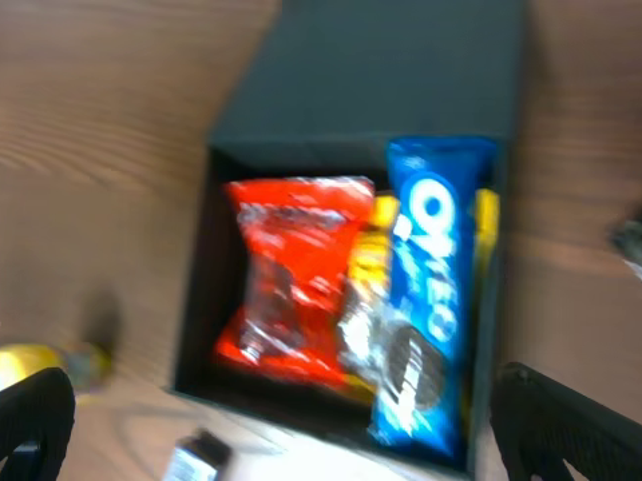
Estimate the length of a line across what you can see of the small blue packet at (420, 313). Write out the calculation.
Physical size ≈ 16.8 cm
Edges: (404, 446), (443, 138)
Size in the image = √((443 - 404)² + (446 - 138)²) = 310 px
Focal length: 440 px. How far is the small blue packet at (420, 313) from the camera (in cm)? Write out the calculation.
Distance from the camera = focal length × physical size / size in the image = 440 × 16.8 / 310 = 23.8 cm
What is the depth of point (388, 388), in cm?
23.6
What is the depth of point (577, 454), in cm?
6.7
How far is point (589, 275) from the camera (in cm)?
27.3
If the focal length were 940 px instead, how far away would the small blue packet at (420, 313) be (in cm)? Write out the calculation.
Distance from the camera = focal length × physical size / size in the image = 940 × 16.8 / 310 = 50.9 cm
